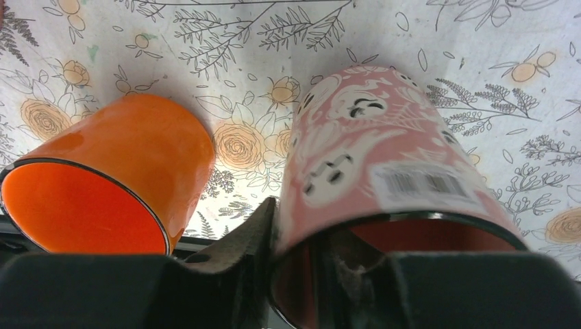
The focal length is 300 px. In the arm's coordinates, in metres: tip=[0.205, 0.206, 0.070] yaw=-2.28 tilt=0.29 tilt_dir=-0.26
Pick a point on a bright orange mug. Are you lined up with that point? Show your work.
Bright orange mug: pixel (101, 191)
Going straight down, the gripper lands at: (291, 204)
Gap right in the image ≈ -0.133 m
Gap up in the image ≈ -0.025 m, after correcting for the viewing angle (in raw pixels, the point is above the landing spot)
Image right, in the arm's axes = (cos(yaw), sin(yaw)) = (cos(-2.28), sin(-2.28)) = (-0.651, -0.759)
Image up, in the arm's axes = (-sin(yaw), cos(yaw)) = (0.759, -0.651)
Move = gap right × image right + gap up × image up = -0.133 × (-0.651, -0.759) + (-0.025) × (0.759, -0.651) = (0.068, 0.117) m
Goal = tip + move = (0.205, 0.206) + (0.068, 0.117) = (0.273, 0.323) m
Distance to move = √(0.068² + 0.117²) = 0.135 m
Lined up (within 0.02 m)? 0.135 ≥ 0.02, so no
